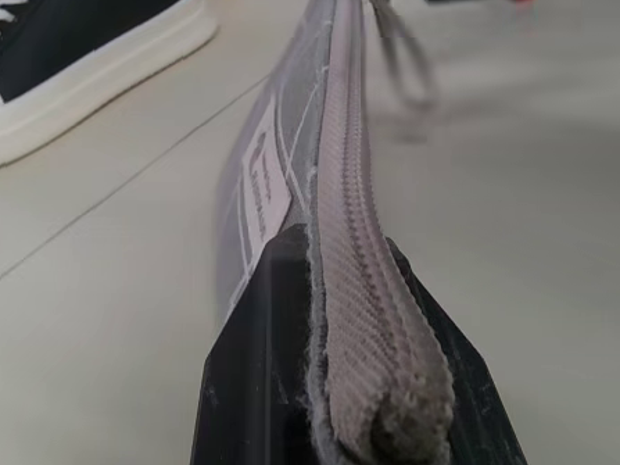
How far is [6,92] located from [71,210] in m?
0.114

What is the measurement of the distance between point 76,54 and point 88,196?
0.126 metres

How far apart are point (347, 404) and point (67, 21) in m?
0.379

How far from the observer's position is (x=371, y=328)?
62 mm

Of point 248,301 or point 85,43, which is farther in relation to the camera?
point 85,43

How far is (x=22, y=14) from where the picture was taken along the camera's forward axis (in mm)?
343

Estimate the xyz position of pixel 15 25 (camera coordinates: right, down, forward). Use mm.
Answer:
(-195, -137, 341)

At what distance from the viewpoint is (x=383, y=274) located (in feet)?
0.218

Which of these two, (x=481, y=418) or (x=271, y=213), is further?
(x=271, y=213)

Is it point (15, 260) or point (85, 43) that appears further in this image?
point (85, 43)

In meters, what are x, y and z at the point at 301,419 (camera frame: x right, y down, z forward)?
(-0.001, 0.020, 0.060)

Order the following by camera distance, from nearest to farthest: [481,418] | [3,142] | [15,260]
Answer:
1. [481,418]
2. [15,260]
3. [3,142]

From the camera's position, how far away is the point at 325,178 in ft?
0.256

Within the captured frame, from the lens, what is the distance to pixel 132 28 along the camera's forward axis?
1.262 feet

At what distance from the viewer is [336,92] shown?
0.097 metres

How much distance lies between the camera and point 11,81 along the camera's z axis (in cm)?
34.1

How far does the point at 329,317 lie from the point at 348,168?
0.079ft

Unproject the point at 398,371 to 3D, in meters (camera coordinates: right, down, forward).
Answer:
(0.009, 0.015, 0.059)

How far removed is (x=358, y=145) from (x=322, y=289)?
0.088ft

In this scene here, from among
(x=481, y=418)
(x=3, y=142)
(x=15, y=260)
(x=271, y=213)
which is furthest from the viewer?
(x=3, y=142)

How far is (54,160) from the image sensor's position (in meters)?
0.344

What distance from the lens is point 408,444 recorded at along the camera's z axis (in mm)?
58

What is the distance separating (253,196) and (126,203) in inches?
7.07
